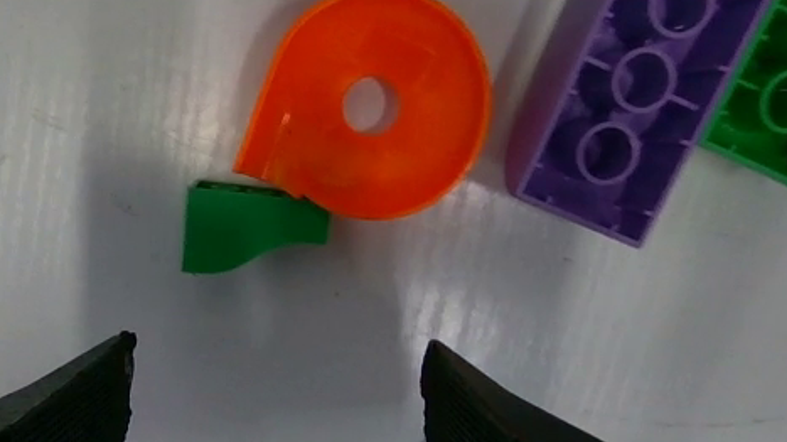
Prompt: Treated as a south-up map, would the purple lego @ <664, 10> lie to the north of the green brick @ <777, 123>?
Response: no

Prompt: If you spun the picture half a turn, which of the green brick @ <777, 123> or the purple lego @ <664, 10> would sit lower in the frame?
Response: the purple lego

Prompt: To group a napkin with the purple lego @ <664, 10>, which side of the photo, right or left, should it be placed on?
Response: right

